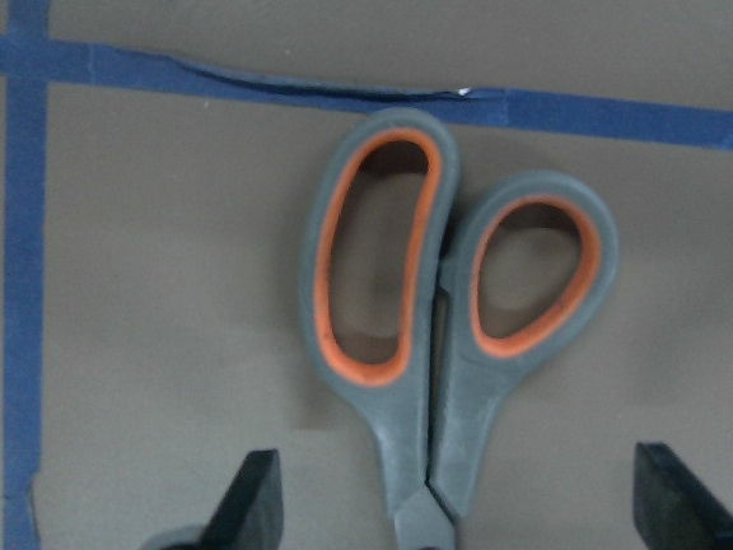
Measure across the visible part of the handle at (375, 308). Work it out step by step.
True size ≈ 3.4 cm
Edge pixels: (301, 300), (430, 314)
Size in the image = √((430 - 301)² + (314 - 300)²) = 130 px
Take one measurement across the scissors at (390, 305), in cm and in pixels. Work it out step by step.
True size ≈ 6.7 cm
Edge pixels: (303, 253), (518, 382)
Size in the image = √((518 - 303)² + (382 - 253)²) = 251 px
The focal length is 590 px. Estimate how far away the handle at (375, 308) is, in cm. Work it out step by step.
Distance from the camera = focal length · true size / size in the image = 590 · 3.4 / 130 = 15.4 cm
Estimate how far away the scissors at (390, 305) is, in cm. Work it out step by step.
Distance from the camera = focal length · true size / size in the image = 590 · 6.7 / 251 = 15.7 cm
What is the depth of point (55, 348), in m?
0.15
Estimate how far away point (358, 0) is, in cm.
14.6
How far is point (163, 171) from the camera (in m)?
0.15
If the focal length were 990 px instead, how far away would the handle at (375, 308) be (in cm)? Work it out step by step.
Distance from the camera = focal length · true size / size in the image = 990 · 3.4 / 130 = 25.9 cm
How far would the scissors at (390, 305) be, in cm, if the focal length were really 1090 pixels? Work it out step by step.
Distance from the camera = focal length · true size / size in the image = 1090 · 6.7 / 251 = 29.1 cm
